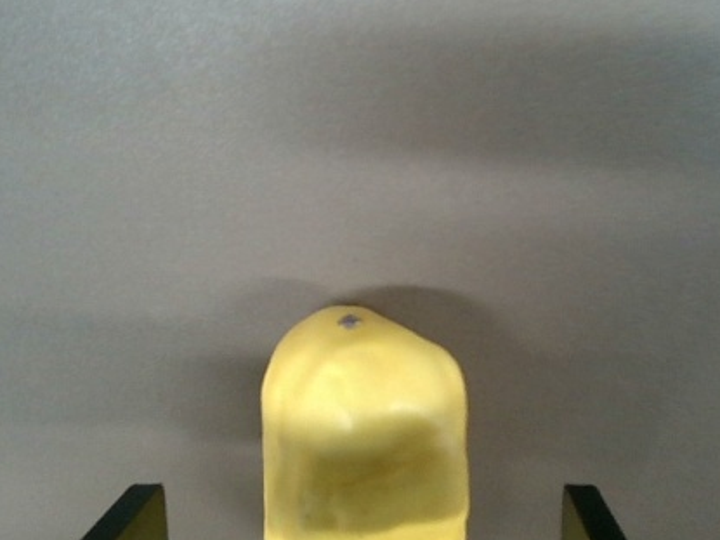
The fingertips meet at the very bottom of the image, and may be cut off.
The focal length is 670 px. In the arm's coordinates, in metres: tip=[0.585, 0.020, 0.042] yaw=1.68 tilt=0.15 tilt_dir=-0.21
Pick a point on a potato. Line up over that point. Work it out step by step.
Potato: pixel (366, 464)
Going straight down, the gripper lands at: (365, 529)
Error right in the image ≈ 0.002 m
Error up in the image ≈ 0.020 m
Image right, in the arm's axes = (cos(yaw), sin(yaw)) = (cos(1.68), sin(1.68)) = (-0.109, 0.994)
Image up, in the arm's axes = (-sin(yaw), cos(yaw)) = (-0.994, -0.109)
Move = error right × image right + error up × image up = 0.002 × (-0.109, 0.994) + 0.020 × (-0.994, -0.109) = (-0.020, 0.000) m
Goal = tip + move = (0.585, 0.020) + (-0.020, 0.000) = (0.565, 0.020) m
Length of the move = √((-0.020)² + 0.000²) = 0.02000 m
Lined up already (within 0.02 m)? 0.02000 ≥ 0.02, so no
